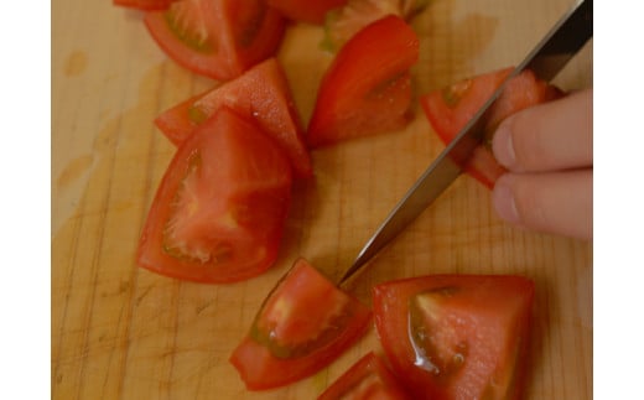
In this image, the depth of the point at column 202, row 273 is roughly 0.313 meters.
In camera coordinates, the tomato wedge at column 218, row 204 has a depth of 0.309 meters.
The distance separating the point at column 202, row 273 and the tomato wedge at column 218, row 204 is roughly 0.020 meters.
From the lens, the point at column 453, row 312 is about 0.295 meters away.
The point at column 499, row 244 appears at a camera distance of 0.315 meters.
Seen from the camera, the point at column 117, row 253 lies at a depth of 0.322 meters.
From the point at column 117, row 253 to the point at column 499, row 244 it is 0.107 meters.
